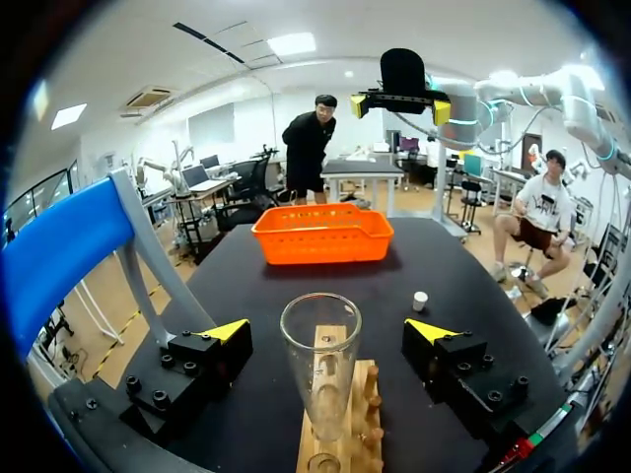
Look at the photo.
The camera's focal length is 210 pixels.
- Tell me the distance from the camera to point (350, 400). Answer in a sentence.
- The camera depth at point (350, 400) is 17.9 centimeters.
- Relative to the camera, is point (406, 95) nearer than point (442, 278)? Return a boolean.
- true
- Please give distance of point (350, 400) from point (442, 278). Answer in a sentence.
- The direct distance between point (350, 400) and point (442, 278) works out to 30.3 centimeters.
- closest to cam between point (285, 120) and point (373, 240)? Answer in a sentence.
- Out of point (285, 120) and point (373, 240), closest to the camera is point (373, 240).
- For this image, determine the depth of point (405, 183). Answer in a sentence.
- The photo places point (405, 183) at a depth of 430.3 centimeters.
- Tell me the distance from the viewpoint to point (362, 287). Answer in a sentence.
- Point (362, 287) lies at roughly 37.3 centimeters from the camera.
